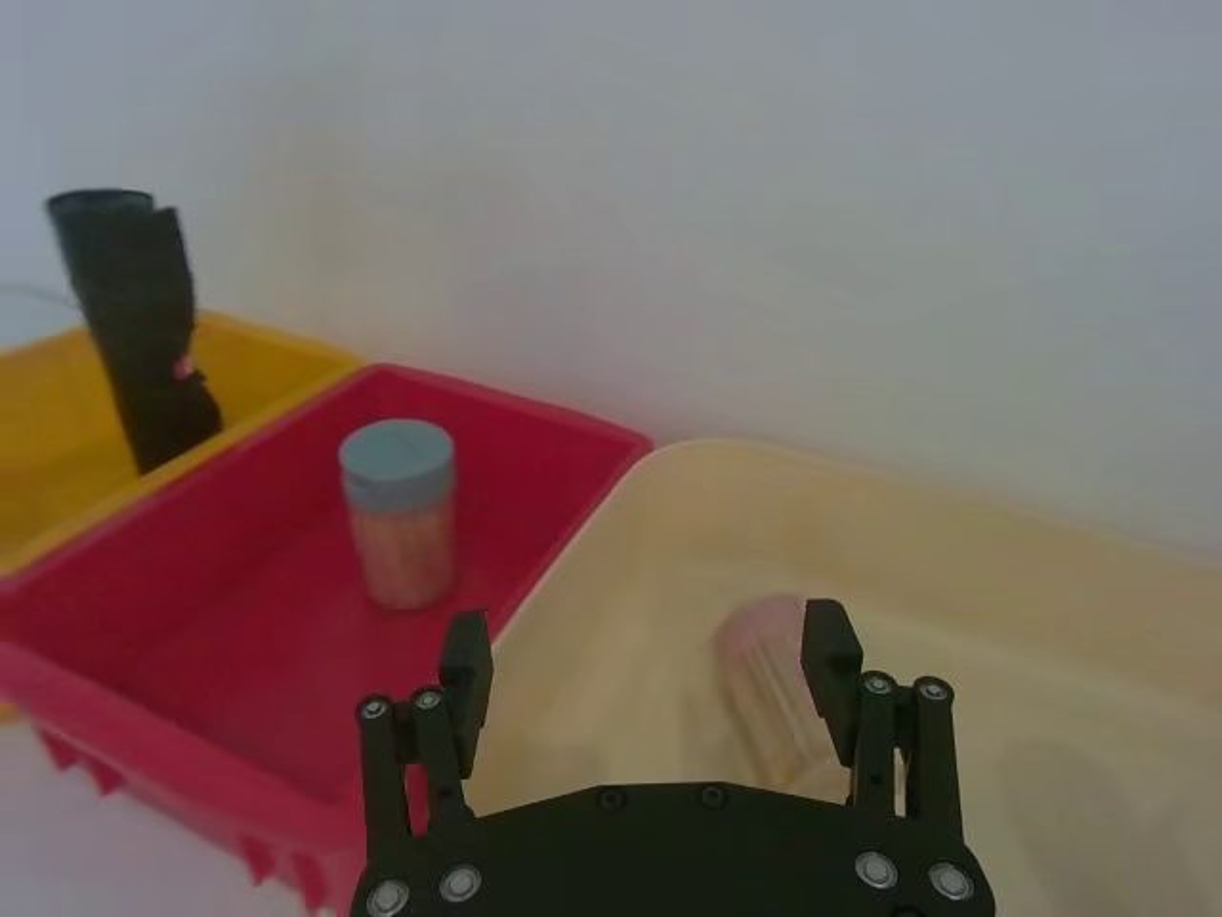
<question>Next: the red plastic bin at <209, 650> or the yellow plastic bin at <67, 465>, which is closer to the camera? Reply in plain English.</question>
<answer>From the camera's viewpoint, the closer of the red plastic bin at <209, 650> and the yellow plastic bin at <67, 465> is the red plastic bin.</answer>
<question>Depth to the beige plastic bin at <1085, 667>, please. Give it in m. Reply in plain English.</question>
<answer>The scene depth at the beige plastic bin at <1085, 667> is 0.357 meters.</answer>
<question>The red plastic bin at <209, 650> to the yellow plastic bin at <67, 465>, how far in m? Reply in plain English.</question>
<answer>The real-world distance between the red plastic bin at <209, 650> and the yellow plastic bin at <67, 465> is approximately 0.198 meters.</answer>
